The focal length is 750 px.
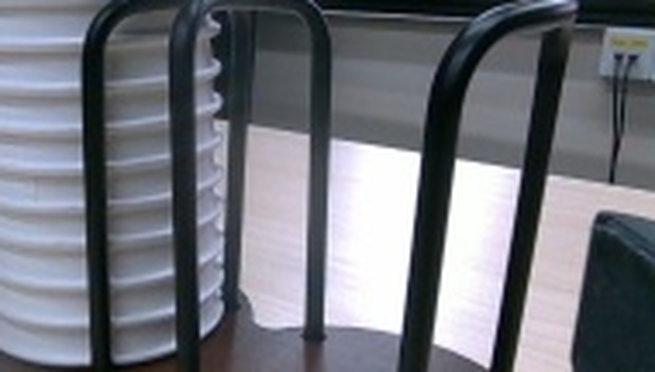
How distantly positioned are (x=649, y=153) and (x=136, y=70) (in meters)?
1.425

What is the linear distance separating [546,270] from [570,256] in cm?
2.6

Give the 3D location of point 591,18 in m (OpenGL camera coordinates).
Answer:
(0.456, 0.294, -1.404)

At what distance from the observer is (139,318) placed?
23.0 centimetres

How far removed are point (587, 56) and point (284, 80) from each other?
660 mm

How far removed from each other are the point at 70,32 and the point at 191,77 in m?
0.045

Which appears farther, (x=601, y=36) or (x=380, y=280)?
(x=601, y=36)

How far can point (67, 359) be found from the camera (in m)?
0.228

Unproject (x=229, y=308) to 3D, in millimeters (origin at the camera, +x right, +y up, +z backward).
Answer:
(-37, -46, -276)

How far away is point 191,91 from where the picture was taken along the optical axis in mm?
186

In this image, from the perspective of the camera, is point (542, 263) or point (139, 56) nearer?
point (139, 56)

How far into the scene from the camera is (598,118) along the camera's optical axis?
1.507 metres

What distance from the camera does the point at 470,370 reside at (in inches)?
9.67

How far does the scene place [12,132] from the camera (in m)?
0.209

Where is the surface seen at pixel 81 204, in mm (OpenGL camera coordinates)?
(-73, -6, -214)

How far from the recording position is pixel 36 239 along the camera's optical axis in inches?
8.56

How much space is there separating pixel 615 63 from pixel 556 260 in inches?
45.55

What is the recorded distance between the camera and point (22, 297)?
0.744 ft

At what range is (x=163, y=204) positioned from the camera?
0.225m

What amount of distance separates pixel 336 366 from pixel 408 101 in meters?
1.448

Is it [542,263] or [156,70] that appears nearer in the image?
[156,70]

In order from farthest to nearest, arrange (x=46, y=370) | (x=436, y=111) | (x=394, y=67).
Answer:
(x=394, y=67) → (x=46, y=370) → (x=436, y=111)

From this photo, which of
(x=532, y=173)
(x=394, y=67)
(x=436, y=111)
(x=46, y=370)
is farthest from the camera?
(x=394, y=67)
